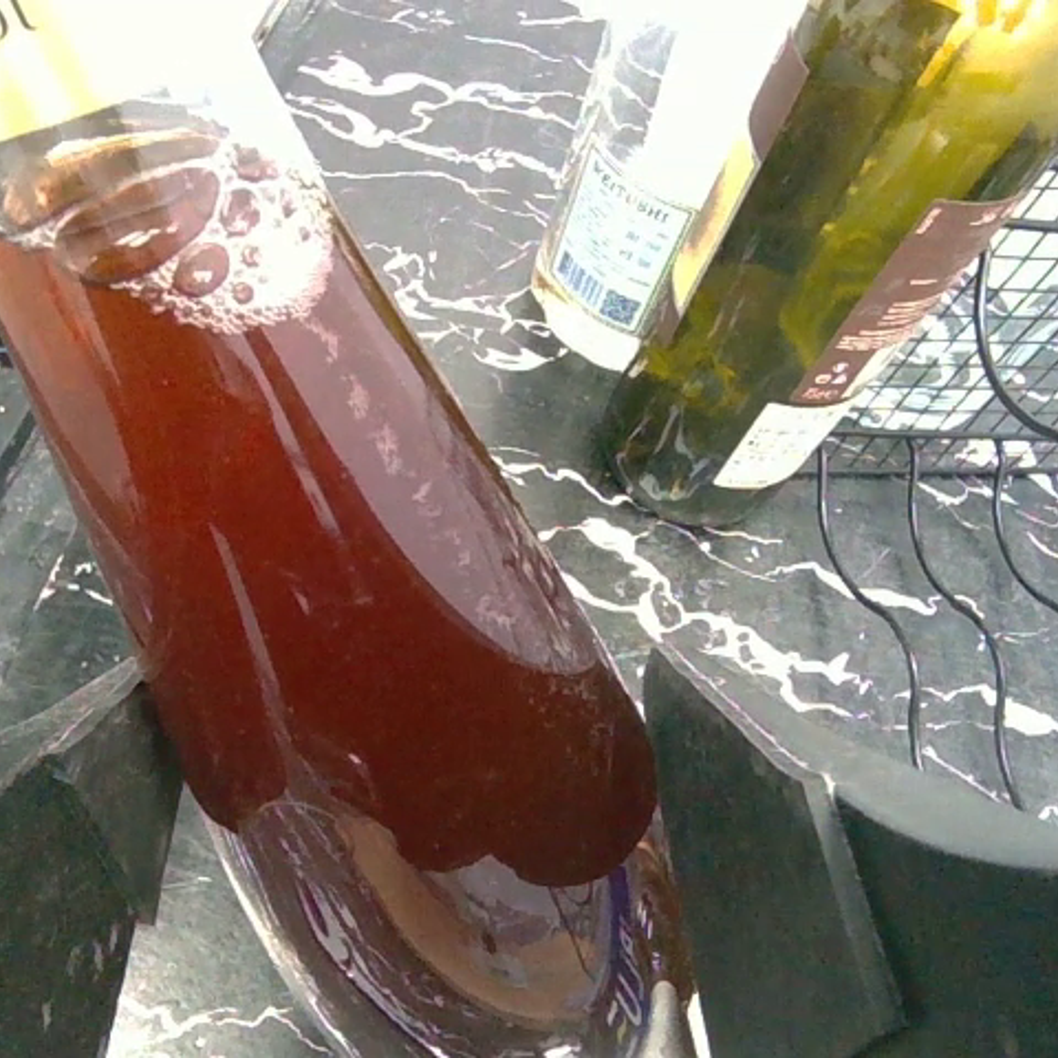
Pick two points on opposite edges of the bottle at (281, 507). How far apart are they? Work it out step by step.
Actual span ≈ 4.1 cm
Edges: (111, 585), (466, 423)
Apparent span = √((466 - 111)² + (585 - 423)²) = 390 px
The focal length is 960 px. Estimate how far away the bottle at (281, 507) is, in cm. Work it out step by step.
Distance from the camera = focal length · actual span / apparent span = 960 · 4.1 / 390 = 10.1 cm
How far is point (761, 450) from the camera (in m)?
0.317
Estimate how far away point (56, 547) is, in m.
0.330
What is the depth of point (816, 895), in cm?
8.4
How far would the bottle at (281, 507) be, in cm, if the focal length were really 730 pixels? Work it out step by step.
Distance from the camera = focal length · actual span / apparent span = 730 · 4.1 / 390 = 7.7 cm
